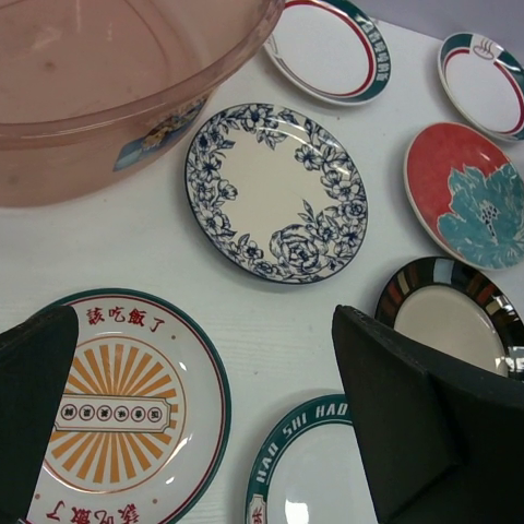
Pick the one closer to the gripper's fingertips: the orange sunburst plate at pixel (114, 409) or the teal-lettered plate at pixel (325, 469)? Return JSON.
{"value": "orange sunburst plate"}
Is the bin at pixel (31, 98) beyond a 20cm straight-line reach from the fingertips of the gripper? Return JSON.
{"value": true}
